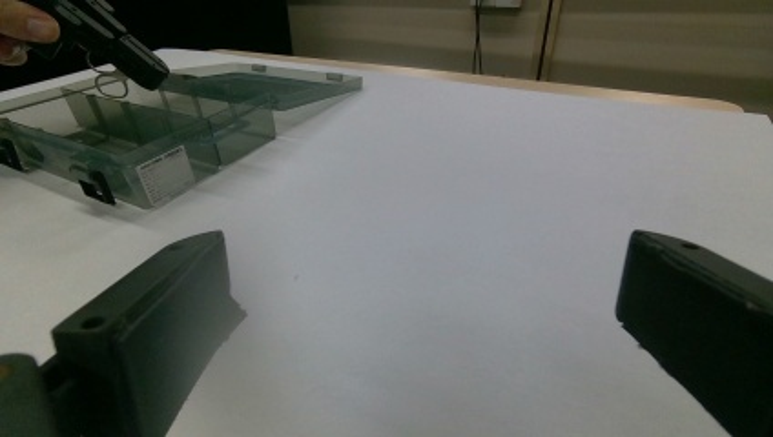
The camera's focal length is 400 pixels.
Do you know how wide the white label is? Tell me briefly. Probably around 0.031 metres.
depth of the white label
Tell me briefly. 0.254 metres from the camera.
